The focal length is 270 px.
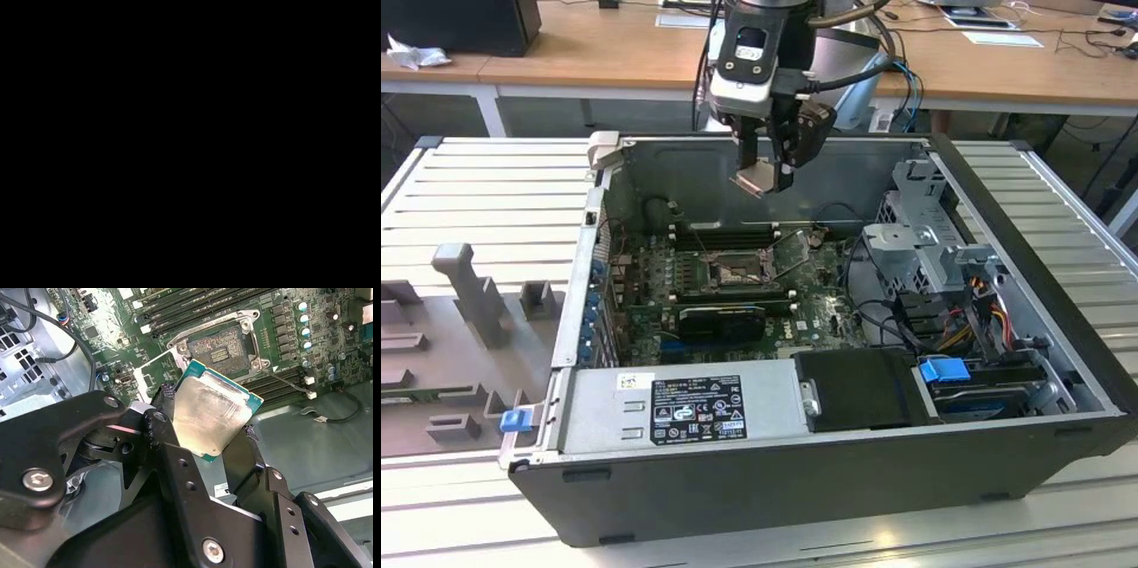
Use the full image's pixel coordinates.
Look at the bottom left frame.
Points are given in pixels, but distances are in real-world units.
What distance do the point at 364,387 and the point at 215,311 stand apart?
193 mm

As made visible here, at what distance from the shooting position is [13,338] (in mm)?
293

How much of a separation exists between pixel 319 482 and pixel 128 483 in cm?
19.1

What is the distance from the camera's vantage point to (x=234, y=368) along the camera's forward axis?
30.7 centimetres

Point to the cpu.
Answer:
(211, 416)

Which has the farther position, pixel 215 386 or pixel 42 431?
pixel 215 386

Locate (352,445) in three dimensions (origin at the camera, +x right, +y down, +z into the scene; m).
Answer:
(0.160, 0.017, 0.254)

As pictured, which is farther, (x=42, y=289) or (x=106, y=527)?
(x=42, y=289)

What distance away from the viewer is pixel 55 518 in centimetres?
6.4

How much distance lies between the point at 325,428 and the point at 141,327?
0.723 ft

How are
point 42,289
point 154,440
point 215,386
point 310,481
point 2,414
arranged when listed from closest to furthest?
point 154,440, point 215,386, point 310,481, point 2,414, point 42,289

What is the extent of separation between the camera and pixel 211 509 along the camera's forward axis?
2.86 inches

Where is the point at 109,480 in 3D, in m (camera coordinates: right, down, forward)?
(-0.101, 0.069, 0.349)

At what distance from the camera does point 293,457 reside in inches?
10.61

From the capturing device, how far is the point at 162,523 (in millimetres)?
69

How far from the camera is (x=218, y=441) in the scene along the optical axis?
15.0 centimetres

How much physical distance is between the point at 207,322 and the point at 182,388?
0.169 m

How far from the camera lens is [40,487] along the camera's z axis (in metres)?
0.060
